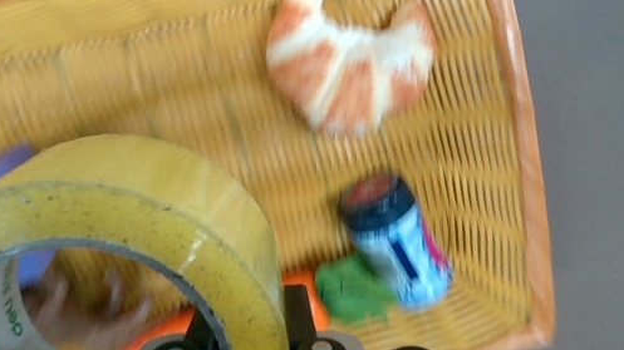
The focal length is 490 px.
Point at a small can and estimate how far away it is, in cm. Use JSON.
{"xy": [379, 208], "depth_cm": 29.2}
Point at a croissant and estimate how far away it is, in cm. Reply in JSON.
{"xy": [349, 77], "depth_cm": 26.6}
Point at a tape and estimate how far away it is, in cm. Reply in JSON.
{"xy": [139, 198], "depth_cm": 11.7}
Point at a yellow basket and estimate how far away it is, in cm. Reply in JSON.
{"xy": [139, 37], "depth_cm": 29.1}
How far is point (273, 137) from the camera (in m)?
0.317
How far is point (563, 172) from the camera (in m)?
0.355
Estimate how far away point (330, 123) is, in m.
0.276
